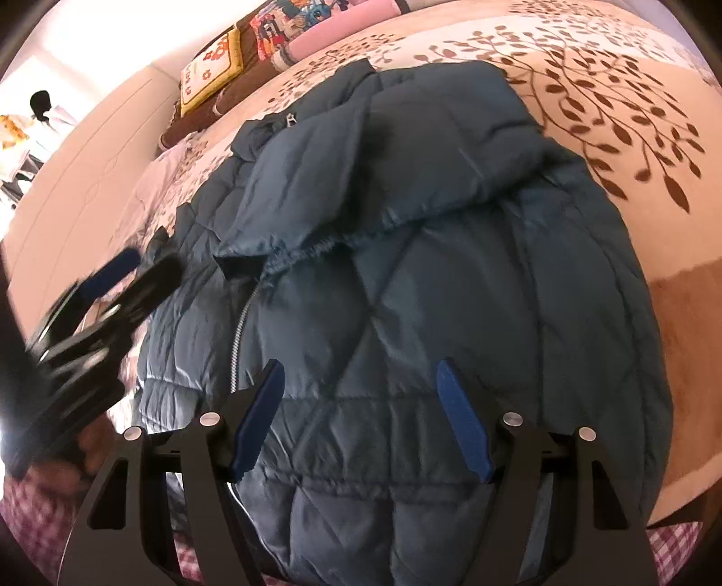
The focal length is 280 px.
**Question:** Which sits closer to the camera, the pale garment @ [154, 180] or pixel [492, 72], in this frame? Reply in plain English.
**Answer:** That would be pixel [492, 72].

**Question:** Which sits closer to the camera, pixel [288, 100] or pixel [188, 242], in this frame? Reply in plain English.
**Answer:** That would be pixel [188, 242].

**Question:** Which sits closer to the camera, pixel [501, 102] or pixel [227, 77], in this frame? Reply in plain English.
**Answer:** That would be pixel [501, 102].

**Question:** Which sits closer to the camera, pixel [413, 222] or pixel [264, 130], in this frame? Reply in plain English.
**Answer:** That would be pixel [413, 222].

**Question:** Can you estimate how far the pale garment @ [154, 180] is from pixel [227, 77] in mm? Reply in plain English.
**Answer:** Close to 499 mm.

